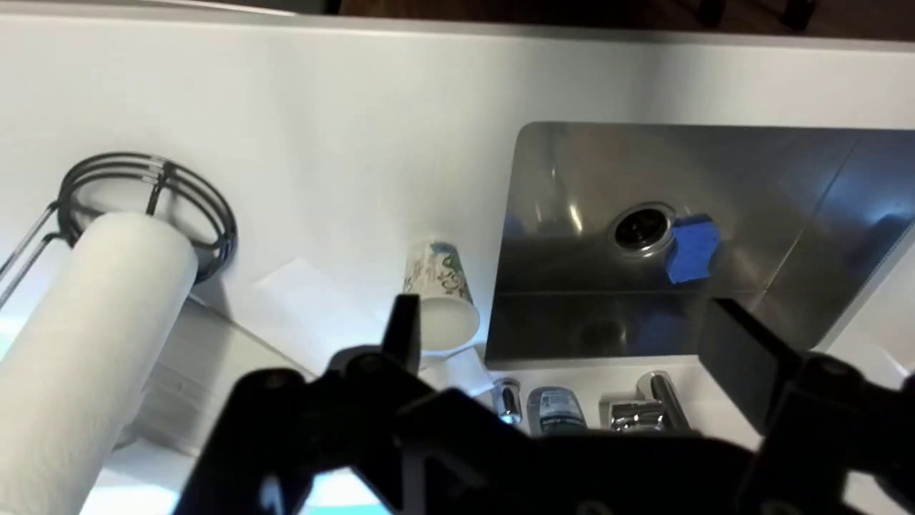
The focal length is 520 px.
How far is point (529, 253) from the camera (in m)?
0.890
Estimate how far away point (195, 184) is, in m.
0.531
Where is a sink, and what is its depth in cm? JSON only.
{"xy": [564, 179], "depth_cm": 79.3}
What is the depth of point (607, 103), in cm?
52.2
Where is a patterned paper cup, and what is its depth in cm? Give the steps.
Location: (437, 275)
Endpoints: (421, 242), (456, 351)
Apparent size = sqrt((456 - 421)**2 + (351 - 242)**2) = 114 px
Real size ~ 13.1 cm
Distance = focal length * real size / apparent size = 520 * 13.1 / 114 = 59.8 cm
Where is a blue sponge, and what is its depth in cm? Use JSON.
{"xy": [693, 249], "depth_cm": 89.2}
